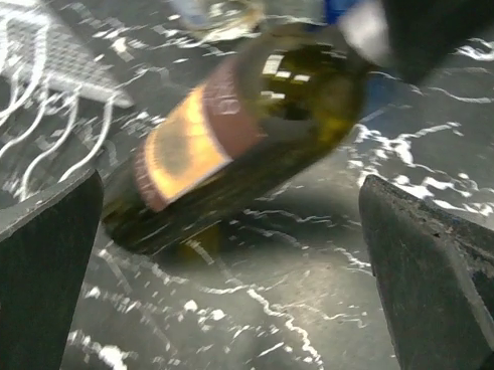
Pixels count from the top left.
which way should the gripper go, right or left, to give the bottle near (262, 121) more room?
Left
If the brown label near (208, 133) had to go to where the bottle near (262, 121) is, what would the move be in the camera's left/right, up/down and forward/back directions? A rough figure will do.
26 mm right, 6 mm up, 16 mm back
